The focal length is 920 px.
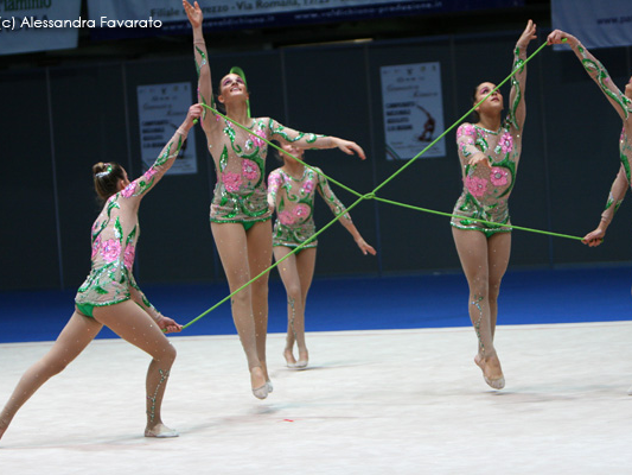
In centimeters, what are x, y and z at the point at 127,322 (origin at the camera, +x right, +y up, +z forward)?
(-87, -39, 425)

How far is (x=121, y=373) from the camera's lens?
6.37 metres

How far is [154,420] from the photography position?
4.45m

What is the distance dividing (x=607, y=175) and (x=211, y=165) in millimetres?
5597

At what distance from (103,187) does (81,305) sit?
62 cm

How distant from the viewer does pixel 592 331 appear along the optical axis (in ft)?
23.1

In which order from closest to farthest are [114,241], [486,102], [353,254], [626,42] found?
1. [114,241]
2. [486,102]
3. [626,42]
4. [353,254]

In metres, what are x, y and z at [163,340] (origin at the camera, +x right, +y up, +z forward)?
(-0.73, -0.49, 4.37)

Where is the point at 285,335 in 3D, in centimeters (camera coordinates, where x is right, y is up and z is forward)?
(-27, -85, 797)

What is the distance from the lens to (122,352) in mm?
7387

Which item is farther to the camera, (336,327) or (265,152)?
(336,327)

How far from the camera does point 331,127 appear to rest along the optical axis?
13287 millimetres

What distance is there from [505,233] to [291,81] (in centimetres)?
846

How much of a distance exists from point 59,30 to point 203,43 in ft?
25.0

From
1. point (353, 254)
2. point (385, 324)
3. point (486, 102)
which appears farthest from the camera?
point (353, 254)

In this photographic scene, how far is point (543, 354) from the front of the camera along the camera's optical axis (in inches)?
246

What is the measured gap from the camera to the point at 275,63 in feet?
43.9

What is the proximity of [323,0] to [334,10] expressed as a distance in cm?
19

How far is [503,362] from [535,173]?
7.04m

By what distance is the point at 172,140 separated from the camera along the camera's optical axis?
179 inches

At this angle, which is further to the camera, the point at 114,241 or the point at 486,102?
the point at 486,102

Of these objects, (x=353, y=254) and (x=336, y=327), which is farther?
(x=353, y=254)

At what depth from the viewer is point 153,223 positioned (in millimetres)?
13897
